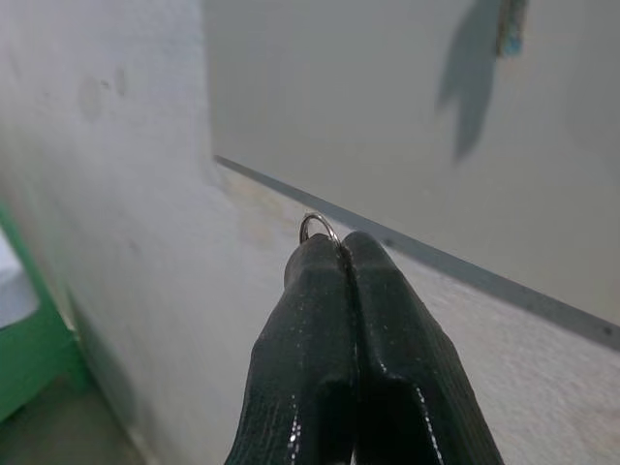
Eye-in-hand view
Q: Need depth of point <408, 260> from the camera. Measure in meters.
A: 0.172 meters.
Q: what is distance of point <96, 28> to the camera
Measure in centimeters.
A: 35.3 centimeters.
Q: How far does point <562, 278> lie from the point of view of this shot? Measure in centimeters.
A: 12.8 centimeters.
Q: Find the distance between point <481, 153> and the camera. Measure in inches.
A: 5.2 inches.
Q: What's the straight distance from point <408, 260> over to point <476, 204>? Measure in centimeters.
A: 4.2 centimeters.
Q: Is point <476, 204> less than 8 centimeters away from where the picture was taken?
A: Nope.
